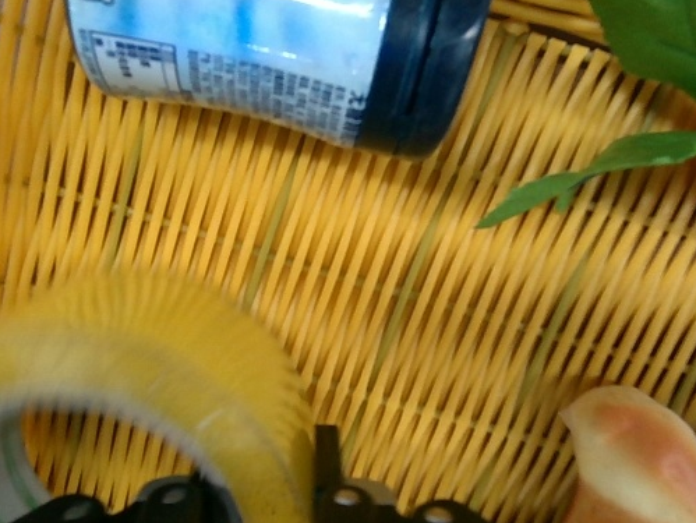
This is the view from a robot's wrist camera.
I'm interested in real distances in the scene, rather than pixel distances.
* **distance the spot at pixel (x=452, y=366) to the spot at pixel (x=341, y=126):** 8.6 cm
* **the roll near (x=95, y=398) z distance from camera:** 11.0 cm
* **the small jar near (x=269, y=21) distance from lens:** 9.9 cm
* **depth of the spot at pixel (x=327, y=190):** 15.6 cm
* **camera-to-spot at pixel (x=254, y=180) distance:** 15.3 cm
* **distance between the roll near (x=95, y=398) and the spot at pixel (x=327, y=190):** 8.2 cm
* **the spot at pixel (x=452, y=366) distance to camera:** 16.4 cm
